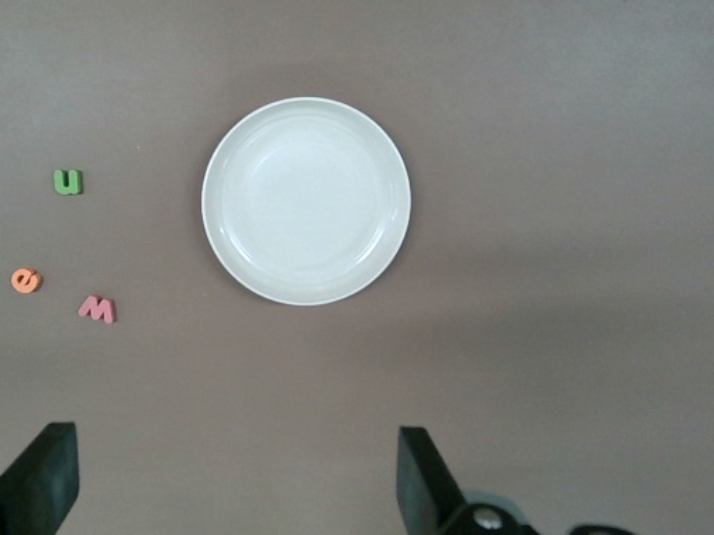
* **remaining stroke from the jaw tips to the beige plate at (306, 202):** 38.1 centimeters.
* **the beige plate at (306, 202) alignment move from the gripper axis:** 4.2 centimeters right, then 5.3 centimeters up.
